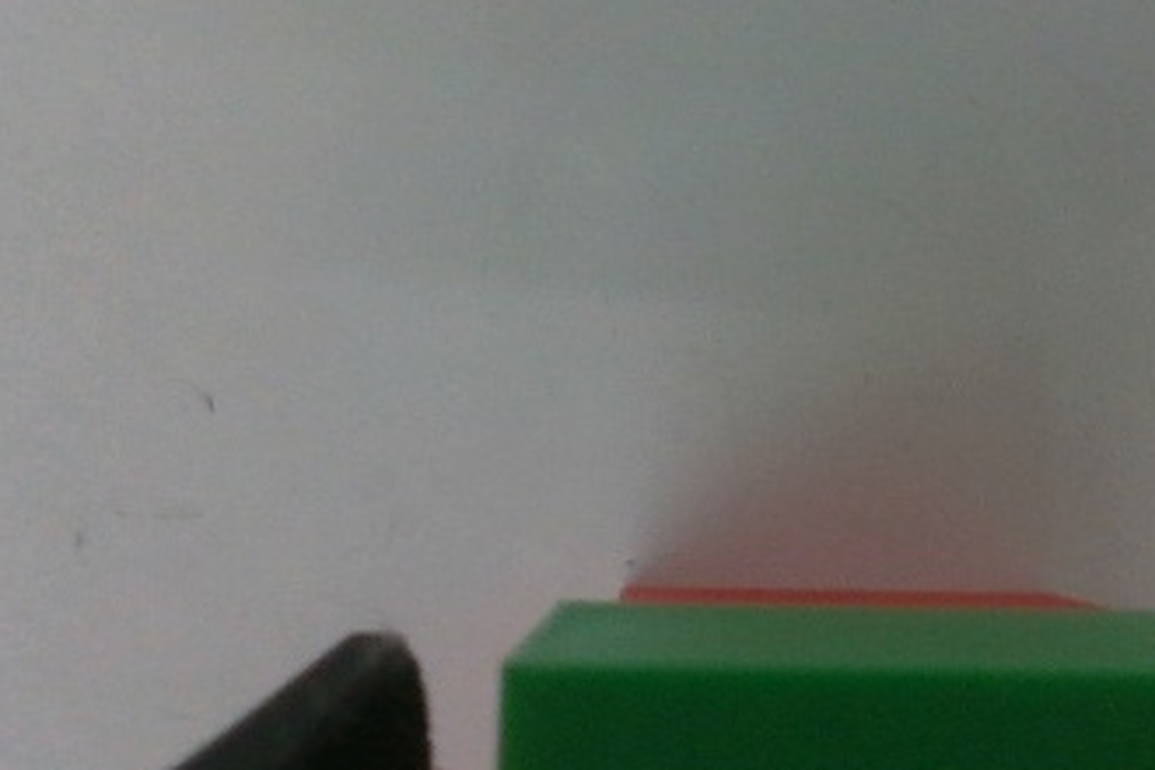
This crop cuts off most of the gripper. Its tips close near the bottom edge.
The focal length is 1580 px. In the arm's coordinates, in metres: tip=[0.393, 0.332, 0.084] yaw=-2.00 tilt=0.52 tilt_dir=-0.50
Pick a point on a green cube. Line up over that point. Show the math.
Green cube: pixel (964, 768)
Spot straight below the gripper: (893, 751)
Error right in the picture ~ 0.001 m
Error up in the picture ~ 0.002 m
Picture right, in the arm's axes = (cos(yaw), sin(yaw)) = (cos(-2.00), sin(-2.00)) = (-0.416, -0.909)
Picture up, in the arm's axes = (-sin(yaw), cos(yaw)) = (0.909, -0.416)
Move = error right * picture right + error up * picture up = 0.001 * (-0.416, -0.909) + 0.002 * (0.909, -0.416) = (0.001, -0.002) m
Goal = tip + move = (0.393, 0.332) + (0.001, -0.002) = (0.394, 0.330) m
Length of the move = sqrt(0.001**2 + (-0.002)**2) = 0.002 m
Lined up already (within 0.02 m)? 0.002 < 0.02, so yes
